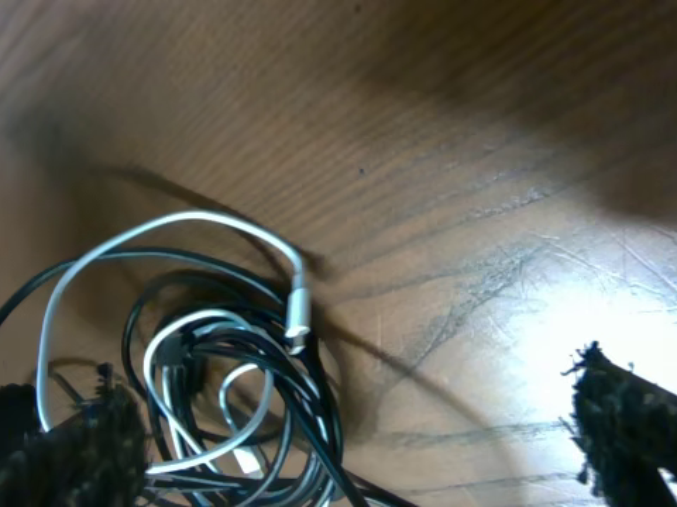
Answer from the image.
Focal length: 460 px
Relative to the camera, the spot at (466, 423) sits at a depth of 173 mm.
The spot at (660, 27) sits 113 mm from the camera.
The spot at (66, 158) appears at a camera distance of 250 mm.
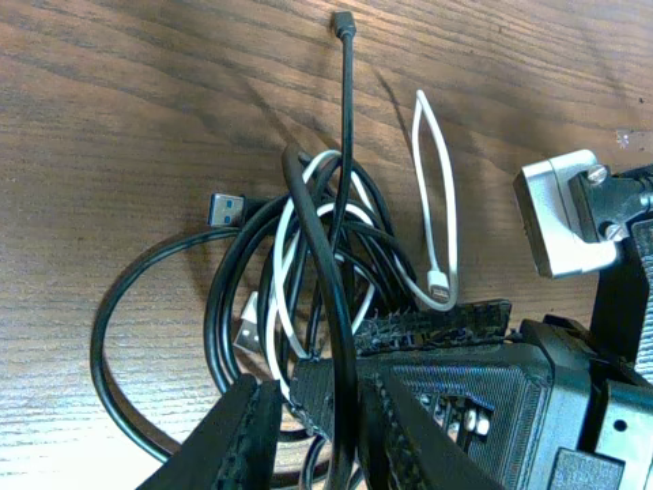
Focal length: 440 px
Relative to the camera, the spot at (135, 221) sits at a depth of 185 mm.
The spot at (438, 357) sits 131 mm from the camera.
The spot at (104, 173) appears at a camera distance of 181 mm.
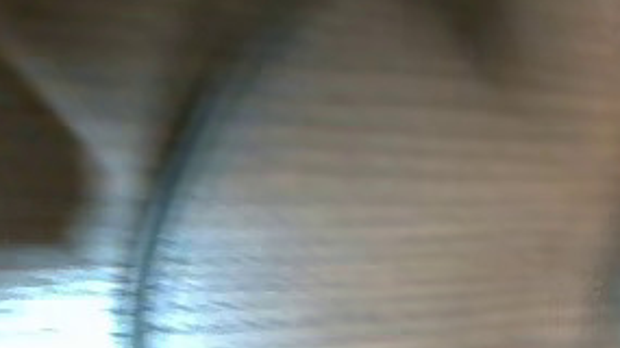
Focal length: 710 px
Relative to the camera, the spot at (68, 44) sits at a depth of 112 mm.
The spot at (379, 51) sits 129 mm from the camera.
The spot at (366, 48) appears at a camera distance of 128 mm.
